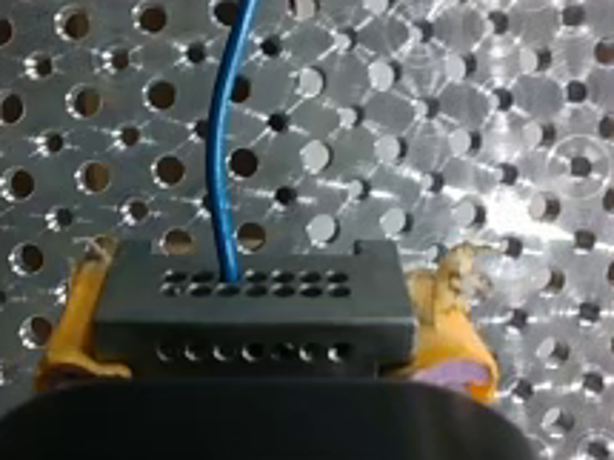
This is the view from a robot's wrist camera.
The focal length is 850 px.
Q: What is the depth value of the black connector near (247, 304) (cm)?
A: 11.3
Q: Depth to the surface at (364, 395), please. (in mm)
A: 85
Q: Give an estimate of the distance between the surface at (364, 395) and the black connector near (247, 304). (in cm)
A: 3.2
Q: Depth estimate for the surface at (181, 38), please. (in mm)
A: 224
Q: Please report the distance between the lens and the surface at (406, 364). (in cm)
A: 11.4
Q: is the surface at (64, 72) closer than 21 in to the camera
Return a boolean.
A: True
